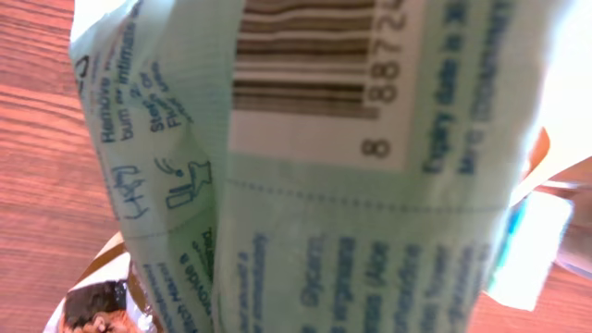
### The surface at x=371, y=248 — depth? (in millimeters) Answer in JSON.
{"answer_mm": 49}

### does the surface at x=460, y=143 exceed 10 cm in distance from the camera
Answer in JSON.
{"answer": false}

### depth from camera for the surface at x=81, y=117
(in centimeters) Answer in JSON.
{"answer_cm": 18.4}

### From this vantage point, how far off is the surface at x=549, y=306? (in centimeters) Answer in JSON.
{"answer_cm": 24.6}

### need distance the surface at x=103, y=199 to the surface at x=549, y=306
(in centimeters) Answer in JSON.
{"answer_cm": 35.0}

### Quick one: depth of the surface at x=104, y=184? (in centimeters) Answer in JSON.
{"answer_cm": 18.9}

